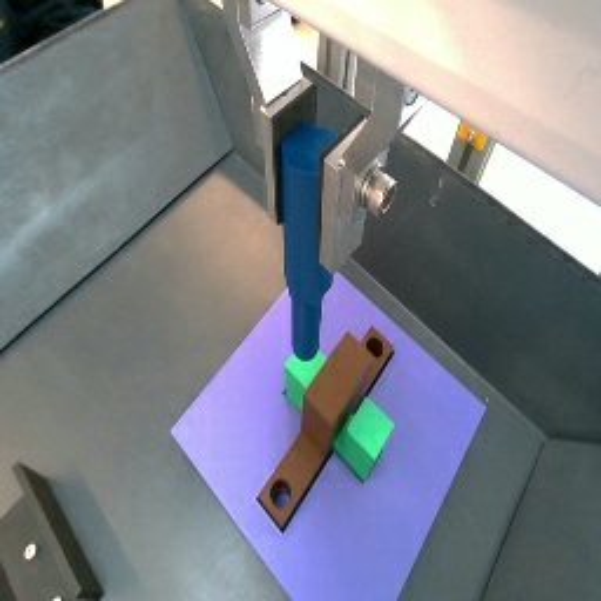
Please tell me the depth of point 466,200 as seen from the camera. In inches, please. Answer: 15.6 inches
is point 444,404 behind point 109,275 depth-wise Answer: Nope
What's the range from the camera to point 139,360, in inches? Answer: 17.9 inches
